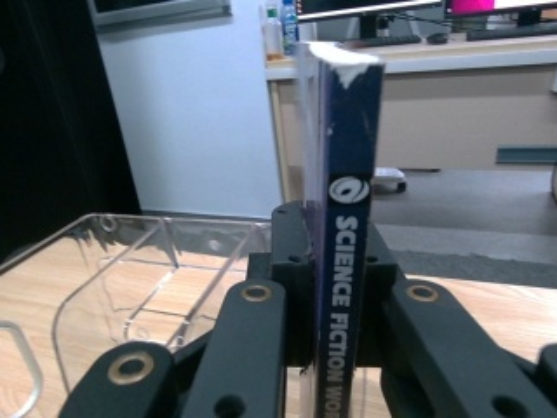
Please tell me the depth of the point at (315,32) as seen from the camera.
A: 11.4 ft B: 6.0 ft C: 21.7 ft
B
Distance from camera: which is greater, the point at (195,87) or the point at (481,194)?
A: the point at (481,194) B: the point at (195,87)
A
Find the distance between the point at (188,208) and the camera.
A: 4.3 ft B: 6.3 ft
B
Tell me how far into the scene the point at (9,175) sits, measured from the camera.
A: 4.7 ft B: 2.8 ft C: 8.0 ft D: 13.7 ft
A
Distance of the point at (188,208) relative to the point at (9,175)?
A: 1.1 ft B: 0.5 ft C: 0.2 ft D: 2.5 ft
D
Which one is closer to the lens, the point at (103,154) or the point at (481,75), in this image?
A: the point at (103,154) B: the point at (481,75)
B
